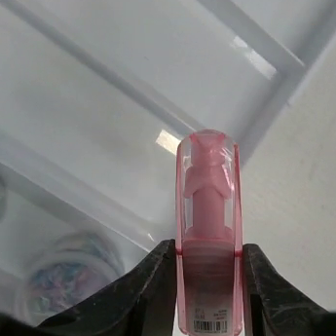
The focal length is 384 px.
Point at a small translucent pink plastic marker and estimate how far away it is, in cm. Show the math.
Pixel: (208, 190)
Edge pixels: (176, 236), (241, 235)
Span in the image = √((241 - 176)² + (236 - 235)²) = 65 px
Actual span ≈ 2.3 cm
Distance = focal length · actual span / span in the image = 384 · 2.3 / 65 = 13.6 cm
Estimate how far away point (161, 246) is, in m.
0.136
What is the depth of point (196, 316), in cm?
14.1
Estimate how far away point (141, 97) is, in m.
0.260
